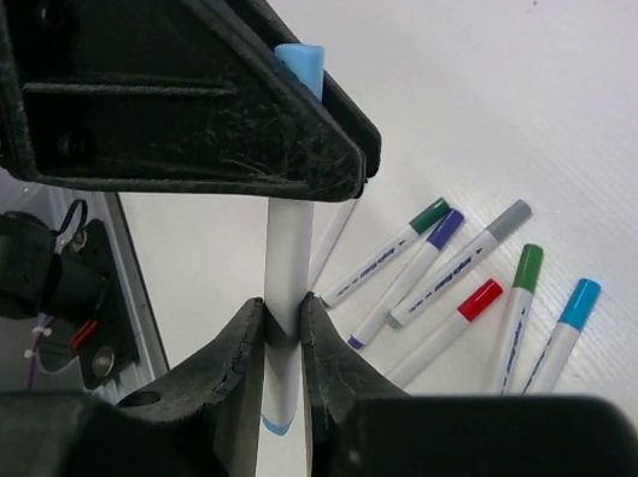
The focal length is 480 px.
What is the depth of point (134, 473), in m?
0.044
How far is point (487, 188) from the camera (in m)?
0.332
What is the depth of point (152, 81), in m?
0.101
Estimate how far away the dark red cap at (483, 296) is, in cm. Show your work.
Real size ≈ 3.0 cm
Endpoints: (464, 316), (497, 283)
Apparent size = √((497 − 464)² + (316 − 283)²) = 47 px
Distance from the camera = focal length × real size ÷ apparent size = 480 × 3.0 ÷ 47 = 30.6 cm
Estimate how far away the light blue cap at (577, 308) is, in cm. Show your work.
Real size ≈ 2.8 cm
Endpoints: (570, 324), (592, 281)
Apparent size = √((592 − 570)² + (324 − 281)²) = 48 px
Distance from the camera = focal length × real size ÷ apparent size = 480 × 2.8 ÷ 48 = 28.0 cm
